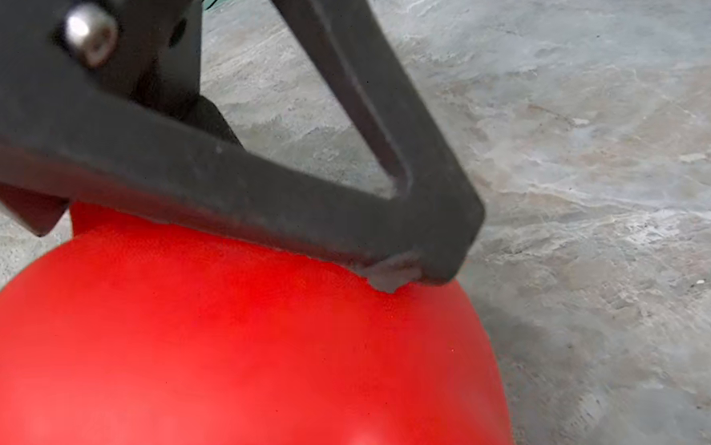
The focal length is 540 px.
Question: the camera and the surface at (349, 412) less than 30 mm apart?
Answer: No.

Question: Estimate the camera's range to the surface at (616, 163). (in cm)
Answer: About 27.0 cm from the camera.

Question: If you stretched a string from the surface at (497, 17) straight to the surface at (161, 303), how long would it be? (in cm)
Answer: Looks like 38.3 cm.

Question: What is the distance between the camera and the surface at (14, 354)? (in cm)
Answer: Roughly 7.5 cm from the viewpoint.

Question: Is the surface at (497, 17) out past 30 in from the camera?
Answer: No.

